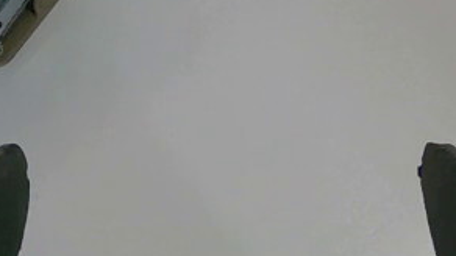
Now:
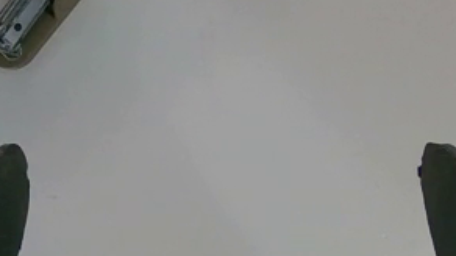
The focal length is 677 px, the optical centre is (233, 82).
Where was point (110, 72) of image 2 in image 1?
[93, 70]
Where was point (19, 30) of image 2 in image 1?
out of view
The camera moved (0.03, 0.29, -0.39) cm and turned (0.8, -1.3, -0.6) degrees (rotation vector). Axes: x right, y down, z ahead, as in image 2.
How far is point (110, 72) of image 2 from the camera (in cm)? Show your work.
Same point in image 1: (93, 70)
Lens distortion: small
Corrected for the turn = (93, 70) rotated by (-0.8, 1.3, 0.6) degrees = (109, 78)
Parallax in y = 78 - 72 = 6 px, too small to triangulate
Depth ~ 35.1 cm
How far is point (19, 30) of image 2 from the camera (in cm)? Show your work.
Same point in image 1: out of view, so can't triangulate
Depth ~ 34.1 cm
